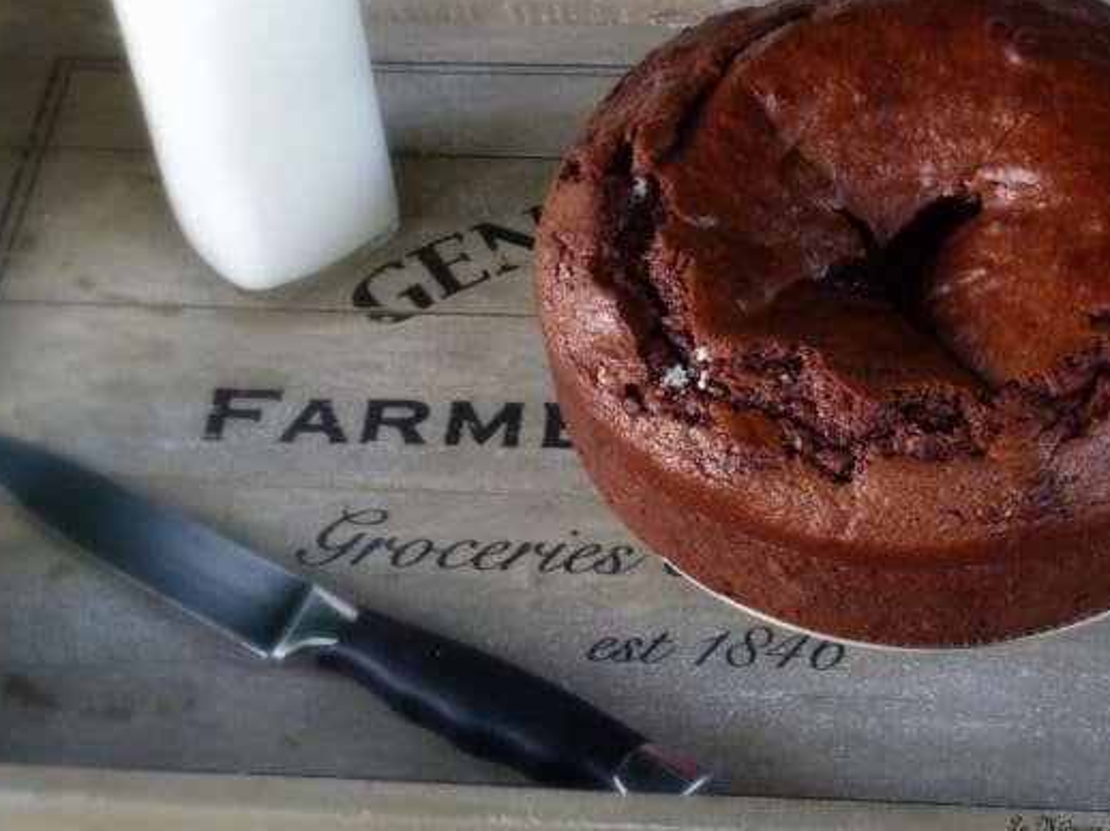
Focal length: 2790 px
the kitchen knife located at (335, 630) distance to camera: 0.842 m.
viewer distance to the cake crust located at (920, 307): 0.814 m.
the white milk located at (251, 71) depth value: 0.901 m.
